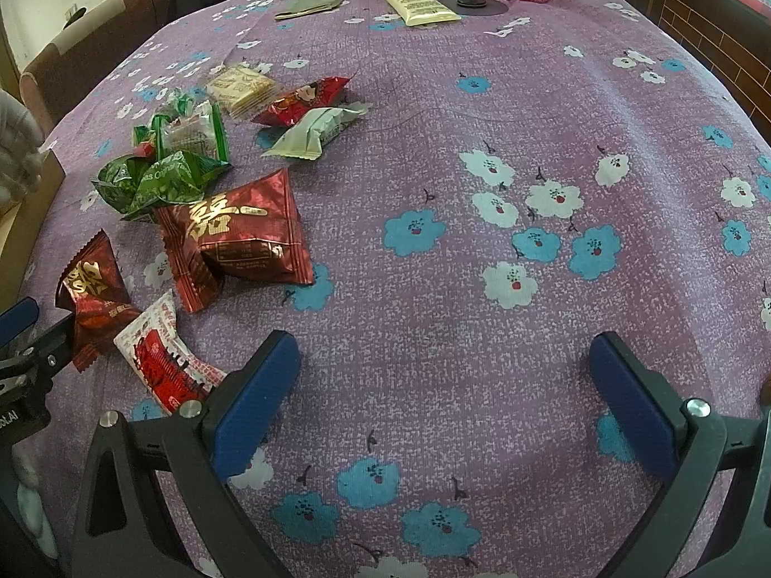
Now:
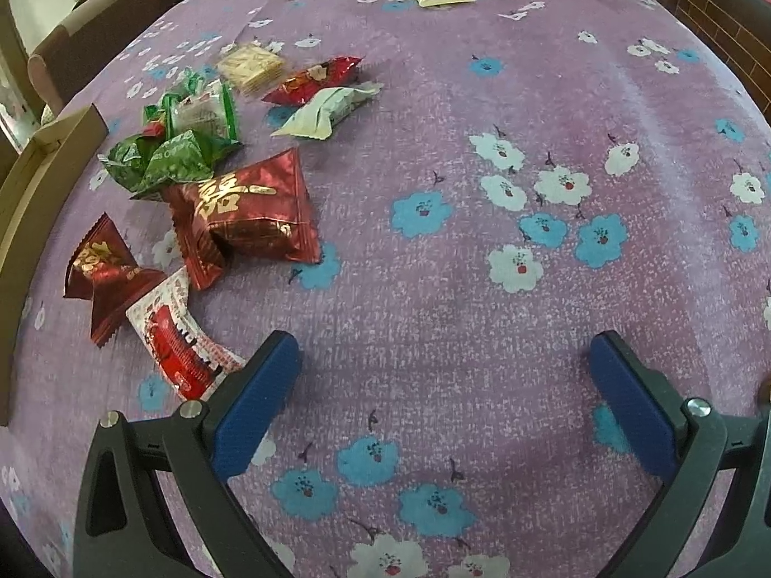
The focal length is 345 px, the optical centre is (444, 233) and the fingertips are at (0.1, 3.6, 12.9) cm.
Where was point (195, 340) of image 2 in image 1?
[187, 363]
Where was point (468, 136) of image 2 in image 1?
[459, 153]
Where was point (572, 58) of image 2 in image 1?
[559, 73]
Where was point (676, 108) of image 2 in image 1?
[664, 118]
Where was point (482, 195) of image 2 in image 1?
[474, 212]
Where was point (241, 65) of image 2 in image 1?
[230, 86]
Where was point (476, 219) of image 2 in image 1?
[469, 236]
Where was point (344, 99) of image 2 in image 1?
[333, 119]
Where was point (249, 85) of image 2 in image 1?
[238, 106]
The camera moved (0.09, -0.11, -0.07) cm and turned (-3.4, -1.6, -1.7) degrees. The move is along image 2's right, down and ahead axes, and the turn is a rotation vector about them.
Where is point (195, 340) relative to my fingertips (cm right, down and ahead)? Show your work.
Same point in image 1: (187, 363)
Lens distortion: too large to triangulate
Depth by eye: about 9.2 cm
Right of the camera: about -8.7 cm
Down from the camera: about 3.7 cm
From the fingertips = (right, down, depth) - fingertips = (-8.7, 3.7, 9.2) - (0.1, 3.6, 12.9) = (-8.8, 0.1, -3.7) cm
If I closed now, would that point be between the fingertips? no
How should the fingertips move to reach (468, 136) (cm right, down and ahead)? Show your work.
Same point in image 1: (459, 153)
Lens distortion: small
Corrected for the turn = (459, 153) rotated by (3.4, 1.6, 1.7) degrees = (472, 132)
Shift in x = 472 - 468 = 4 px, too small to triangulate
Depth by eye: about 16.3 cm
Right of the camera = (x - centre x) * depth / focal length = (468 - 444) * 16.3 / 345 = 1.1 cm
Down from the camera = (y - centre y) * depth / focal length = (136 - 233) * 16.3 / 345 = -4.6 cm
From the fingertips = (right, down, depth) - fingertips = (1.1, -4.6, 16.3) - (0.1, 3.6, 12.9) = (1.0, -8.2, 3.4) cm
If I closed now, would that point be between the fingertips? no
